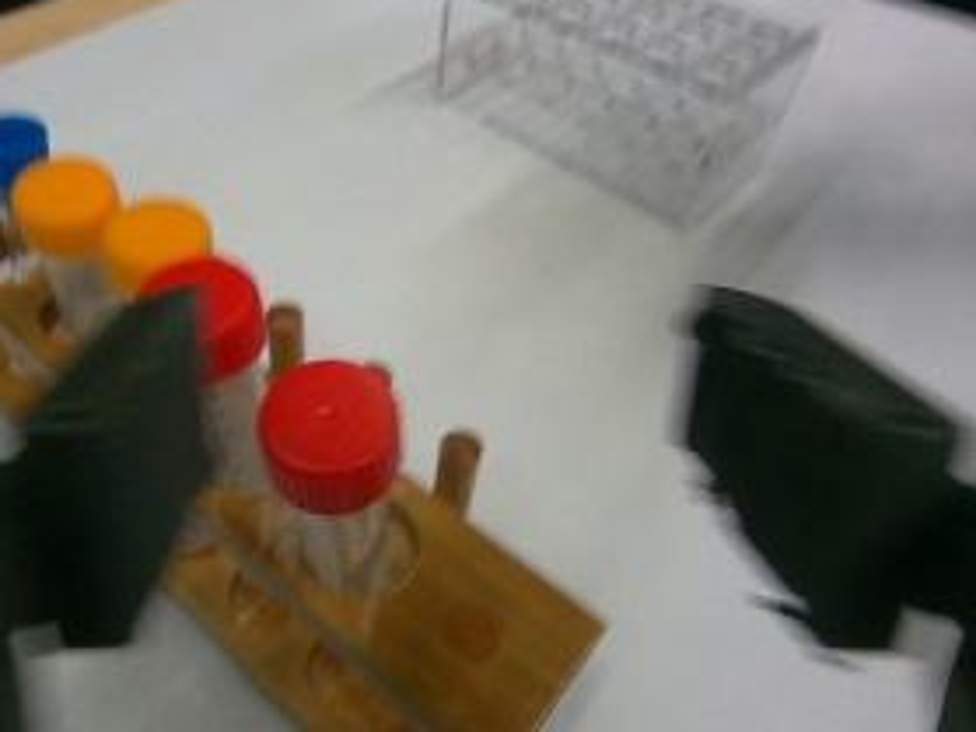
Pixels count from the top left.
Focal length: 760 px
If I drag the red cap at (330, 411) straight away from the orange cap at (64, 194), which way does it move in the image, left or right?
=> right
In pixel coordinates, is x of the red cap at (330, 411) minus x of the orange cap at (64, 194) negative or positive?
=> positive
